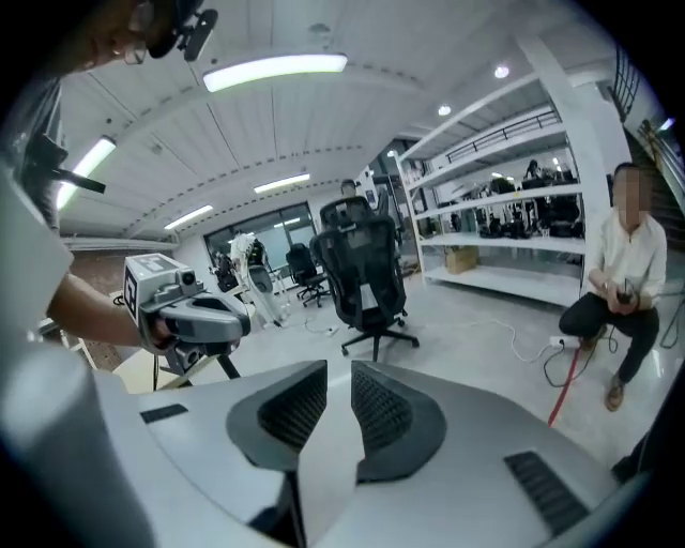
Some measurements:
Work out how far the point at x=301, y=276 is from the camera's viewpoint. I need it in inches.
110 inches
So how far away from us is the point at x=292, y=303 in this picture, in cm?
348 centimeters
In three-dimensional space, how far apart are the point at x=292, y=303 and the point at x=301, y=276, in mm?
971 millimeters
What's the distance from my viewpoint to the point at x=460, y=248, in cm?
176 centimeters
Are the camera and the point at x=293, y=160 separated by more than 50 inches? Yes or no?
Yes
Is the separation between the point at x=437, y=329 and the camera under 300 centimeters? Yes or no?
Yes
